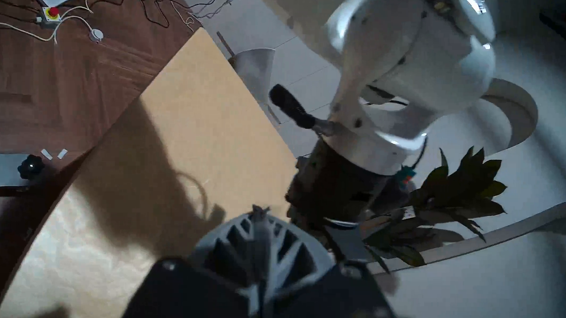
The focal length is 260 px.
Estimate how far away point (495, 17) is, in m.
1.917
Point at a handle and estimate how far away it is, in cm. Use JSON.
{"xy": [281, 97], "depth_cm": 20.9}
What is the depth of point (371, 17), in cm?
15.9
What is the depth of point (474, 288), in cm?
118.1
